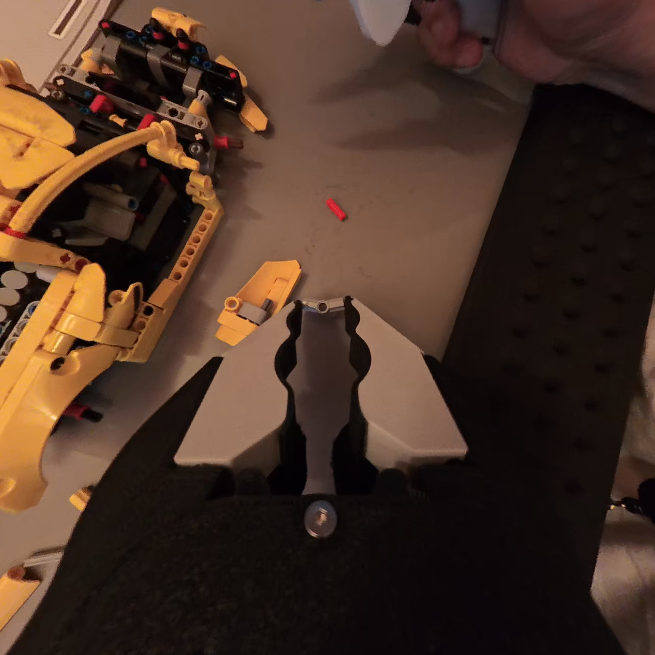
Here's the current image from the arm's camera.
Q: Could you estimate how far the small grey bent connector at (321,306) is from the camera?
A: Roughly 15.9 centimetres.
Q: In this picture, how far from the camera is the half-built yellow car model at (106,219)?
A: Approximately 14.5 centimetres.
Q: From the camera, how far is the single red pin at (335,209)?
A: Looks like 17.1 centimetres.
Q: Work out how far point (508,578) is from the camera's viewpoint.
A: Roughly 4.3 centimetres.
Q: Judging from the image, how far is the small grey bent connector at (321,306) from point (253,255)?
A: ~5.3 centimetres
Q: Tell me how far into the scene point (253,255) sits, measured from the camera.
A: 16.8 centimetres from the camera.
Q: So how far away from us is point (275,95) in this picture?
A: 18.7 centimetres, roughly.
